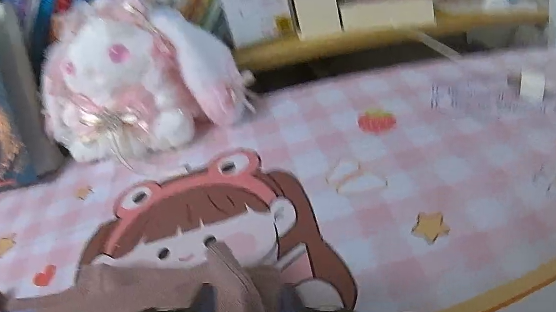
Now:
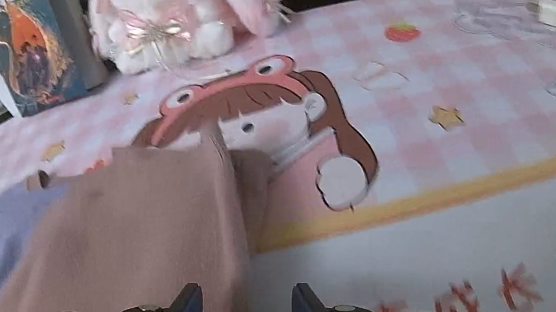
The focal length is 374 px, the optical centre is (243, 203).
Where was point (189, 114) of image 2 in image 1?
[145, 219]
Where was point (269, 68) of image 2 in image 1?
[233, 167]
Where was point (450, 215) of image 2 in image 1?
out of view
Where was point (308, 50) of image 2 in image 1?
[275, 144]
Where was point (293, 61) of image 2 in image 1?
[259, 157]
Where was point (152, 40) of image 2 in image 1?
[107, 128]
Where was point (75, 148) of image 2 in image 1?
[26, 245]
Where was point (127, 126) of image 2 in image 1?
[80, 226]
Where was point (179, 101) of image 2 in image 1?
[136, 201]
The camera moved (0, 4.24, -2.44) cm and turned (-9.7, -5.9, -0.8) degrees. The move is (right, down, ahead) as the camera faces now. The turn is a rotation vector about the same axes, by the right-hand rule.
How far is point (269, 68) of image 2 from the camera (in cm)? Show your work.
Same point in image 1: (233, 167)
Lens distortion: too large to triangulate
Estimated depth ≈ 34.4 cm
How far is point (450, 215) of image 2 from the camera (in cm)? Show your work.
Same point in image 1: out of view, so can't triangulate
Estimated depth ≈ 19.1 cm
